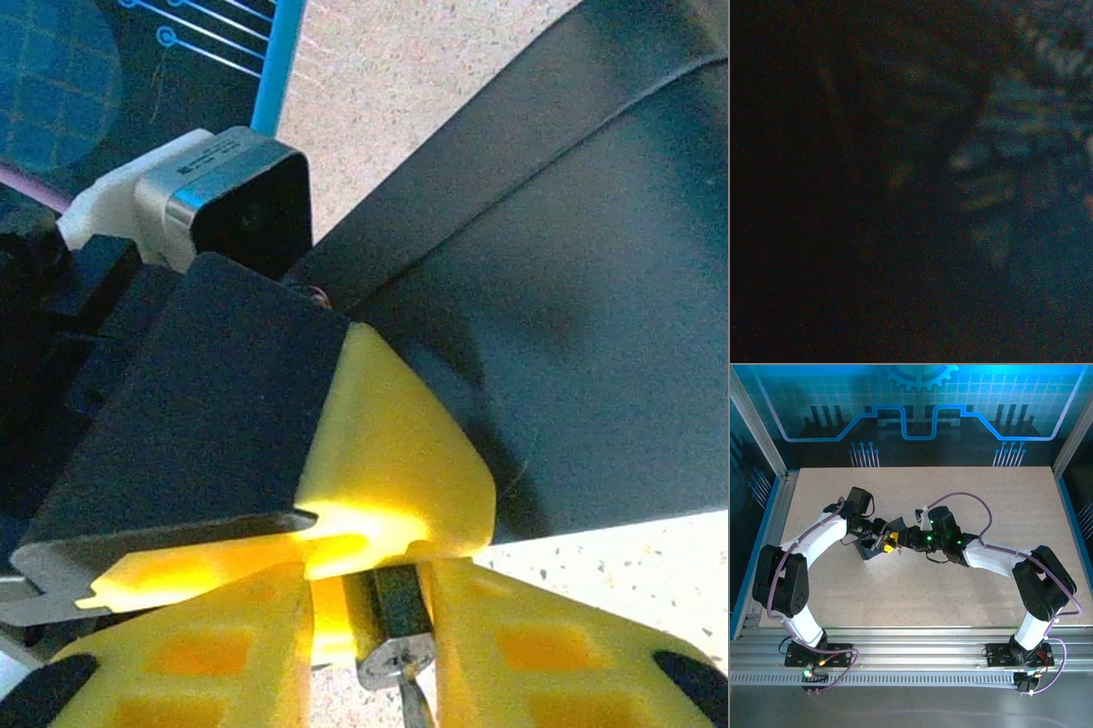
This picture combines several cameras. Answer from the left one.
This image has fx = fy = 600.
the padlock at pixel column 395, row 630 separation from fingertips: 0.8 cm
